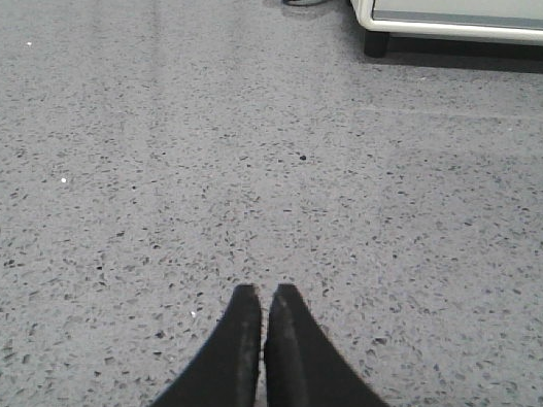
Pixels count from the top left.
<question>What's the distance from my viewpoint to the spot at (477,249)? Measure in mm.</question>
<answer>216</answer>
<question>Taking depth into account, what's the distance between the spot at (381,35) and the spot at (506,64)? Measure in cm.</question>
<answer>10.2</answer>
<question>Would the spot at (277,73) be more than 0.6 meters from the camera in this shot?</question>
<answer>No</answer>
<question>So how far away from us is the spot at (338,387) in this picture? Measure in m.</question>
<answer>0.075</answer>
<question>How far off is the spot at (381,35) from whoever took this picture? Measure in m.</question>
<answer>0.373</answer>
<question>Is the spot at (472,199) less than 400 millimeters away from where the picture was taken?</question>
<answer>Yes</answer>
